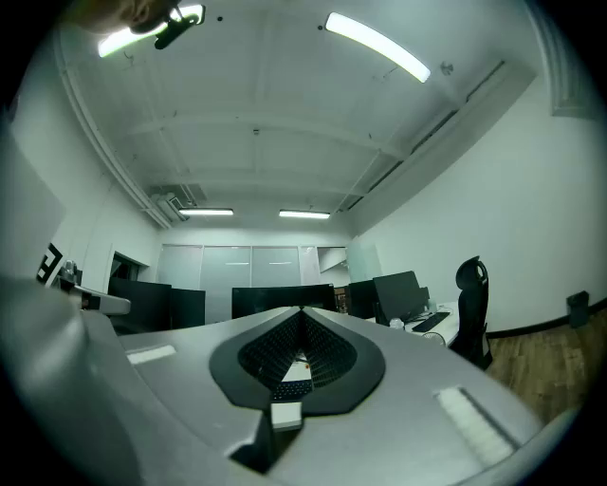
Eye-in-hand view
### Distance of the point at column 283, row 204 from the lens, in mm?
3960

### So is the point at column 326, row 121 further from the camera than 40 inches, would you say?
yes

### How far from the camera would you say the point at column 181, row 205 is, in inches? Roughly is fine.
103

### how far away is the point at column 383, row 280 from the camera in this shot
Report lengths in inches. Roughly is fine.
41

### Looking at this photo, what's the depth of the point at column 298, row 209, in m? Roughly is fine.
4.04

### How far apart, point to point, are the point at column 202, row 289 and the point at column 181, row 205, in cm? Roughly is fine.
193

